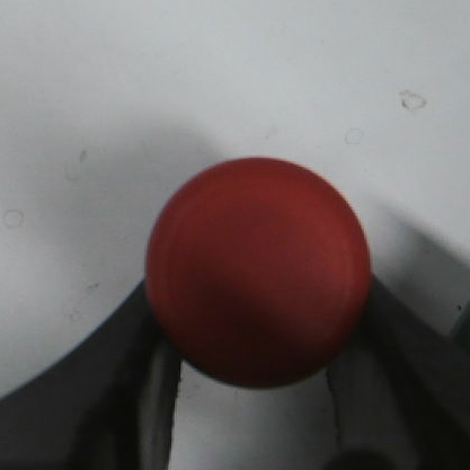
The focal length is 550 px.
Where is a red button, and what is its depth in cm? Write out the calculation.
Position in the image: (259, 262)
Edges: (206, 372), (307, 170)
Span in the image = sqrt((307 - 206)^2 + (372 - 170)^2) = 226 px
Actual span ≈ 3.8 cm
Distance = focal length * actual span / span in the image = 550 * 3.8 / 226 = 9.2 cm
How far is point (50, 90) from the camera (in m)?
0.158
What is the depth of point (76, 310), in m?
0.161
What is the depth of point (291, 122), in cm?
17.4
